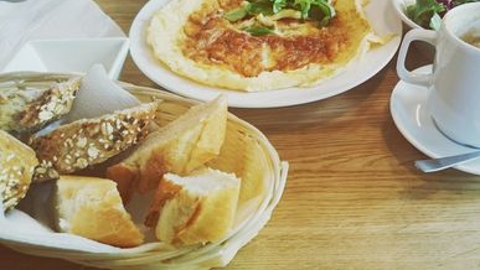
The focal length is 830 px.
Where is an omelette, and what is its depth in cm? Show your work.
Position in the image: (263, 34)
Endpoints: (146, 36), (390, 36)
Size in pixels = 390 − 146 = 244 px
Actual size ≈ 23.9 cm
Depth = focal length × actual size ÷ size in pixels = 830 × 23.9 ÷ 244 = 81.3 cm
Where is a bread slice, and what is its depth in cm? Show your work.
Position in the image: (91, 140)
Endpoints: (35, 169), (156, 109)
Size in pixels = √((156 − 35)² + (169 − 109)²) = 135 px
Actual size ≈ 9.5 cm
Depth = focal length × actual size ÷ size in pixels = 830 × 9.5 ÷ 135 = 58.4 cm
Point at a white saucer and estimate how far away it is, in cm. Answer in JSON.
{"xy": [444, 146], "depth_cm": 66.2}
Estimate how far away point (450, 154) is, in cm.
65.4
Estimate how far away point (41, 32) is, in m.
0.790
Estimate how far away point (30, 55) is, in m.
0.710
